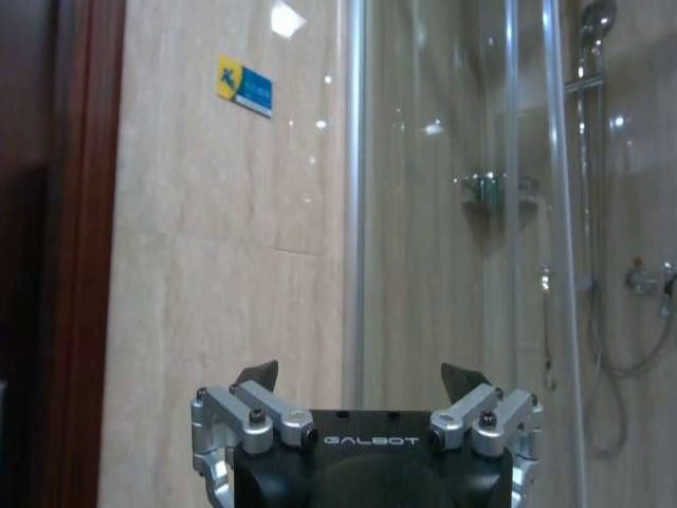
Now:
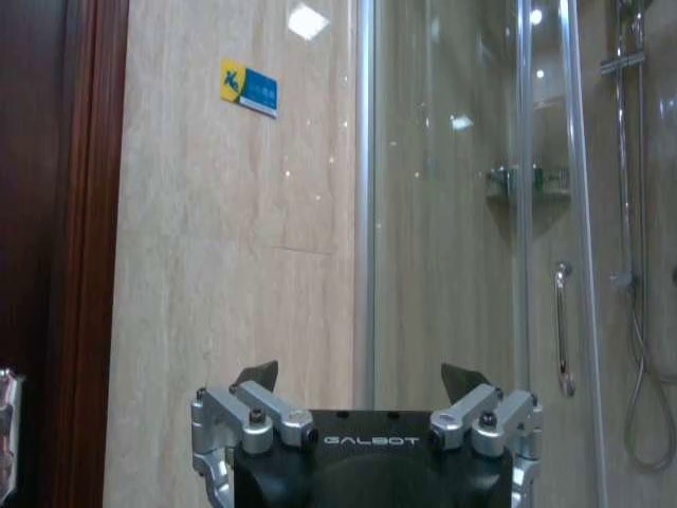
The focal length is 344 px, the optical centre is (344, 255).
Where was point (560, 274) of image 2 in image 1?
[545, 277]
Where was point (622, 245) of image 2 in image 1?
[583, 250]
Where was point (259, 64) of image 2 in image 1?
[255, 63]
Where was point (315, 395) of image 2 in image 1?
[306, 395]
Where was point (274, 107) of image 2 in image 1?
[269, 107]
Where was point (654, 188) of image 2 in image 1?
[610, 200]
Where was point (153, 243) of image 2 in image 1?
[150, 242]
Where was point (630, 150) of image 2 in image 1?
[591, 164]
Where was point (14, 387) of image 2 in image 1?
out of view
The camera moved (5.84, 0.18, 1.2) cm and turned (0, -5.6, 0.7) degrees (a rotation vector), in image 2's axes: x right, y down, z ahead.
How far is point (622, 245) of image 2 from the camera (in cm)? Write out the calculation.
In image 1: (583, 250)
Lens distortion: small
Corrected for the turn = (583, 250) rotated by (0, 5.6, -0.7) degrees = (637, 246)
Shift in x = 637 − 622 = 15 px
Pixels from centre = 637 − 344 = 293 px
Depth = (focal length × move right − pixels from centre × move ahead) ÷ shift = (344 × 5.84 − 293 × 1.2) ÷ 15 = (2008.96 − 351.6) ÷ 15 = 1657.36 ÷ 15 = 110.5 cm
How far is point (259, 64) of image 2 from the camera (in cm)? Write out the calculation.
In image 1: (255, 63)
Lens distortion: small, but non-square pixels can throw off triangulation
Depth ≈ 71.2 cm
